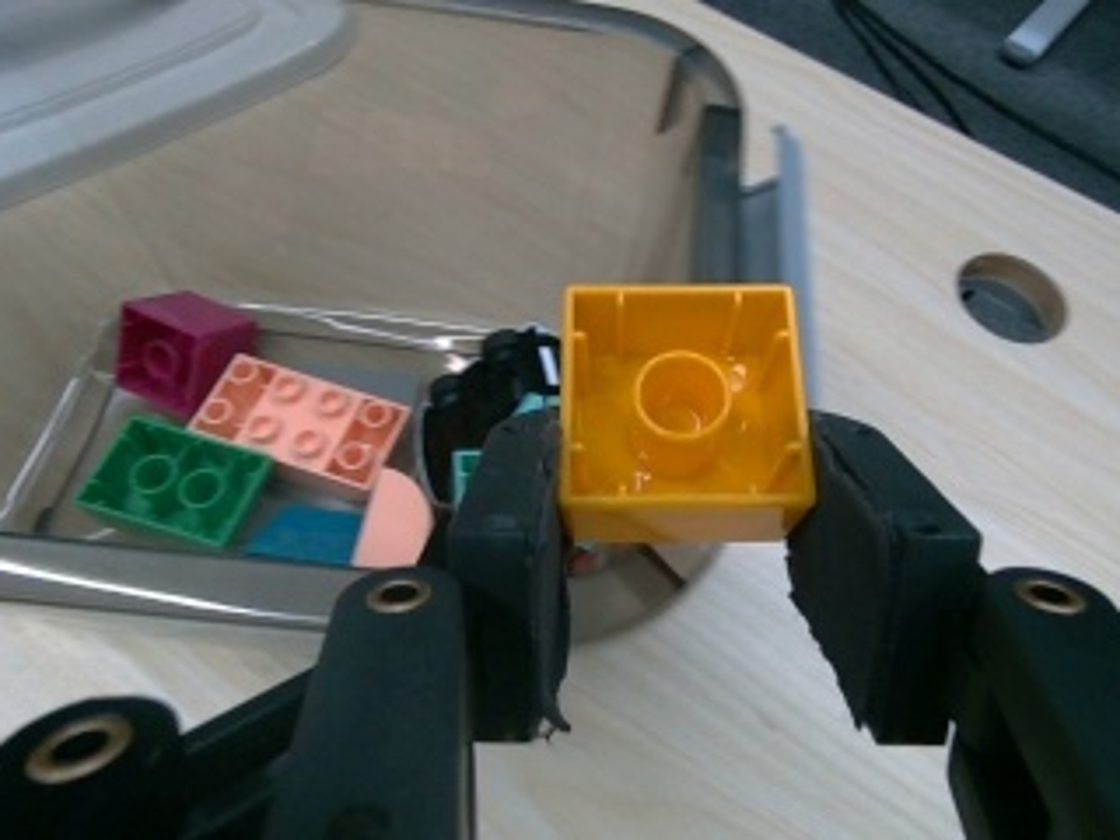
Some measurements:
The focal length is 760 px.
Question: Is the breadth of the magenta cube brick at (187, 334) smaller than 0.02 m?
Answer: Nope.

